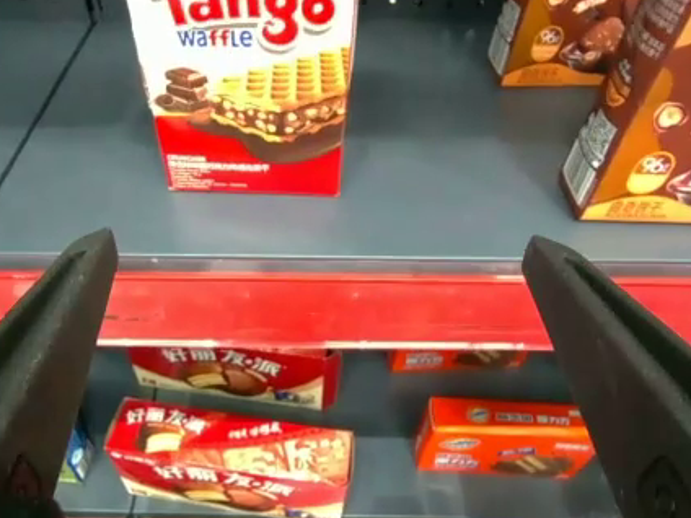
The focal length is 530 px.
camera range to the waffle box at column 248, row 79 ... 0.276 m
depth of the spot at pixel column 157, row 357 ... 0.636 m
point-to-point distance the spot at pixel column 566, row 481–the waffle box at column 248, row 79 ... 0.615 m
